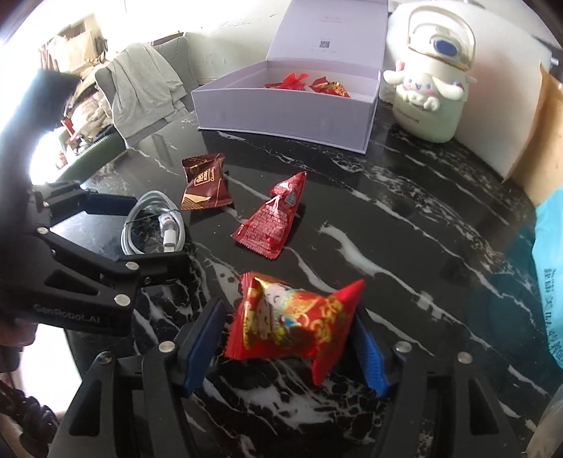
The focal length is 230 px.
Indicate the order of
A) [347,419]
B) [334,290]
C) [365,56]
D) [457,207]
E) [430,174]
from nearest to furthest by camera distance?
1. [347,419]
2. [334,290]
3. [457,207]
4. [430,174]
5. [365,56]

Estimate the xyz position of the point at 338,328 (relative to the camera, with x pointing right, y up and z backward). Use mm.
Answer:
(25, -43, -89)

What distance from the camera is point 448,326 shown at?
0.351 feet

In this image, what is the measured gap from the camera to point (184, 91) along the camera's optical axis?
789 mm

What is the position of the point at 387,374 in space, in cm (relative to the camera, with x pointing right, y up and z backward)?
(3.7, -5.0, -6.0)

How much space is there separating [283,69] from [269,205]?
0.365 m

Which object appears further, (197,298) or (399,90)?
(399,90)

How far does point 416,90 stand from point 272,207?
0.705 feet

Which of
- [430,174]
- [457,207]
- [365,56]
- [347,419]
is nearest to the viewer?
[347,419]

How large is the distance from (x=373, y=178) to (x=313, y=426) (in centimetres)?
19.8

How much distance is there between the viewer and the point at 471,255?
0.137m

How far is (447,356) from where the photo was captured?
0.095 meters

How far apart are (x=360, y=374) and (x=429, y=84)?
27.6 centimetres

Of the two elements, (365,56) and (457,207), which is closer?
(457,207)

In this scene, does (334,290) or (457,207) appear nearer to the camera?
(334,290)

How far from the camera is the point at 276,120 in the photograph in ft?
0.770

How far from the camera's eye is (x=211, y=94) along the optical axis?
23.6 cm

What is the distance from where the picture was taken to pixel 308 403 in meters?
0.091

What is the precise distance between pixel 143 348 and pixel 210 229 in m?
0.101

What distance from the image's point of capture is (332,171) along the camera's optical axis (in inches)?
8.00

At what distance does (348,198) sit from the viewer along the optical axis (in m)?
0.180

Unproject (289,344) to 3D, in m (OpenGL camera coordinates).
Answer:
(0.003, -0.051, -0.091)

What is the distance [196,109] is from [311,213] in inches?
8.72
